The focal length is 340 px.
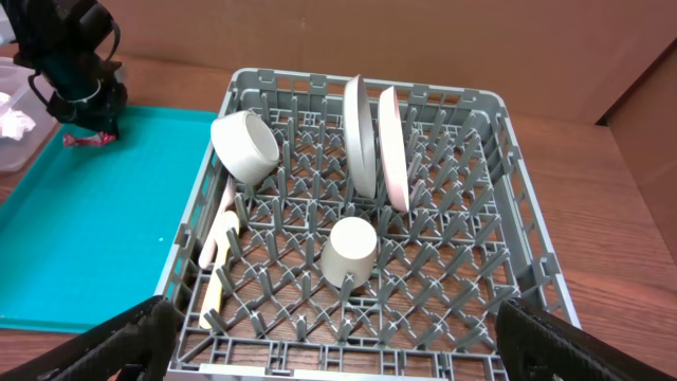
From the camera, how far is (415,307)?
0.48m

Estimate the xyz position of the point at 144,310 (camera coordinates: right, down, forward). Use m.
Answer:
(-0.046, 0.029, 0.081)

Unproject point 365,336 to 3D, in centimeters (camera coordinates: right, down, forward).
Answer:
(4.0, 19.7, 46.0)

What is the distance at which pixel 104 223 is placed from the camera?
0.53m

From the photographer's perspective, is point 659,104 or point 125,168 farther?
point 659,104

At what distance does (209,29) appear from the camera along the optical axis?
699 mm

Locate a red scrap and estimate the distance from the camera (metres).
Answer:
(91, 141), 0.593 metres

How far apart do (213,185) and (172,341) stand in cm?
44.4

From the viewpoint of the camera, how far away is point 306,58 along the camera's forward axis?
72.3cm

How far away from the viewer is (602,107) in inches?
28.42

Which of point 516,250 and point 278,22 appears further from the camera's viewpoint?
point 278,22

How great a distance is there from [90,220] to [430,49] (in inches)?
26.34

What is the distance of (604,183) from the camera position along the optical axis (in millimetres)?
660

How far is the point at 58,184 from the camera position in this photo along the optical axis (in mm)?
565

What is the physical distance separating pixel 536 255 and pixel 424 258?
0.17 meters

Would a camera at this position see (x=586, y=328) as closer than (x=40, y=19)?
No

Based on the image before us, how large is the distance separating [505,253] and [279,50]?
0.57 m

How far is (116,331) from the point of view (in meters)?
0.07
